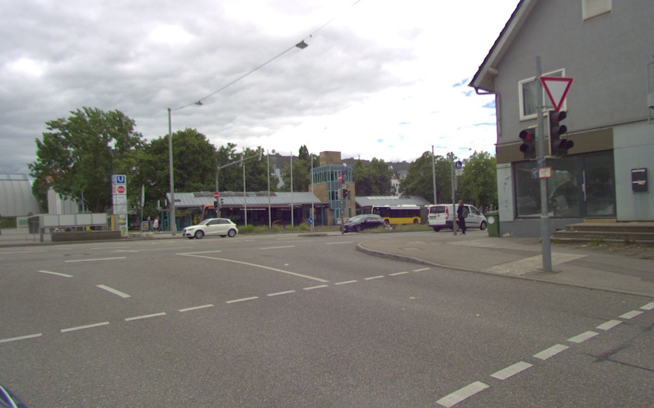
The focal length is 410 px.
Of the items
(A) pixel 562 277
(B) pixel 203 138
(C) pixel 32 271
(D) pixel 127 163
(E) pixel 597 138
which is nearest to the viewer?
(A) pixel 562 277

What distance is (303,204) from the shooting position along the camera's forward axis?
177ft

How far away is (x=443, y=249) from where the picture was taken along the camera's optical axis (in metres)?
11.0

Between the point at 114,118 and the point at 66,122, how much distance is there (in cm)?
1304

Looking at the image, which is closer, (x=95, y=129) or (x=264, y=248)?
(x=264, y=248)

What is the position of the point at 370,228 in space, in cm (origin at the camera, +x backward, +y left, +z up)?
(-2832, -304, -163)

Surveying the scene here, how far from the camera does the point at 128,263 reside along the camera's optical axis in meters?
10.5

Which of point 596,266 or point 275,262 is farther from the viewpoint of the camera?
point 275,262

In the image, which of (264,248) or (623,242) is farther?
(264,248)

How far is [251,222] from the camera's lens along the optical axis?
150ft

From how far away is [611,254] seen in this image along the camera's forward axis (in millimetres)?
9068

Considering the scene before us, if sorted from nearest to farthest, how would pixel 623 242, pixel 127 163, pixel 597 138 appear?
1. pixel 623 242
2. pixel 597 138
3. pixel 127 163

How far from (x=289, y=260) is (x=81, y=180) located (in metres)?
66.4

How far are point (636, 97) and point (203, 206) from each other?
125 feet

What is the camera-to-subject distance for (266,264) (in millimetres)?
9630

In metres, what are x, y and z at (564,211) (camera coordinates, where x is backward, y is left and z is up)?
(-15.49, -9.19, -0.29)

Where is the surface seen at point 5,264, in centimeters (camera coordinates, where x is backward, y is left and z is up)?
(-1066, 816, -150)

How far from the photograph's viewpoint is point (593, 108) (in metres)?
13.2

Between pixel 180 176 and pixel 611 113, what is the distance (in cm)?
6119

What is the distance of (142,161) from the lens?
71.2 meters

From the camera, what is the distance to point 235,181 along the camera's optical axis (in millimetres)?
69852

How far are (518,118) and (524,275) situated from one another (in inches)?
384

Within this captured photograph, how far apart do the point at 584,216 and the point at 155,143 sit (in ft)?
229
